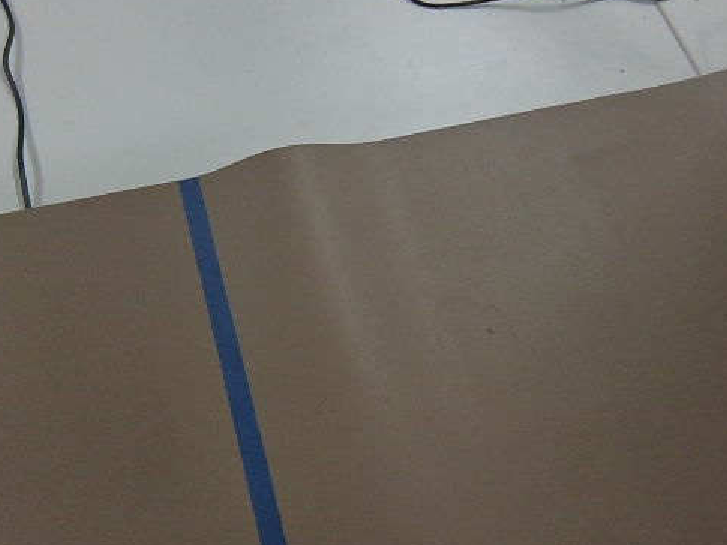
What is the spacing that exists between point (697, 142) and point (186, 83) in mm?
345

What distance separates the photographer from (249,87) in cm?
51.3

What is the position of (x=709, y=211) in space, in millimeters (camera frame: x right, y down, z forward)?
(186, -33, 375)

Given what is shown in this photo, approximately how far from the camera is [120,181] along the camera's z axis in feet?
1.542

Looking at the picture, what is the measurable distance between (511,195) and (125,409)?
0.712 ft

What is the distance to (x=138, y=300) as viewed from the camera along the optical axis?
1.059ft

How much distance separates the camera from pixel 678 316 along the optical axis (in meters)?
0.346

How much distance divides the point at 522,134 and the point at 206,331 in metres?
0.201

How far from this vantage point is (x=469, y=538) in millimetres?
294

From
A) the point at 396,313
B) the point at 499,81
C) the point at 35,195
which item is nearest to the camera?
the point at 396,313

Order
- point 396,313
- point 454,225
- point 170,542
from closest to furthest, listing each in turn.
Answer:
point 170,542 → point 396,313 → point 454,225

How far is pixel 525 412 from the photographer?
1.046ft

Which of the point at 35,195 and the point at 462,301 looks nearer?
the point at 462,301

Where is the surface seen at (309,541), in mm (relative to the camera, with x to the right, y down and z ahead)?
(-22, 111, 287)

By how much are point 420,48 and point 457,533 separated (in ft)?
1.245

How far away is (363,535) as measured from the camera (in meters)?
0.290

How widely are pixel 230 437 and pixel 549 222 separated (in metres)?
0.193

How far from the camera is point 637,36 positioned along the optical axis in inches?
22.50

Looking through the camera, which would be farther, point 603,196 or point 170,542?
point 603,196

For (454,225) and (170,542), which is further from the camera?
(454,225)

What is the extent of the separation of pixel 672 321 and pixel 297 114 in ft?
0.961

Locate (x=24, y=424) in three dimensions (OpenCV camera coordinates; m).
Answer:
(-0.144, 0.065, 0.296)

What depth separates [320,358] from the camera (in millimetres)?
320
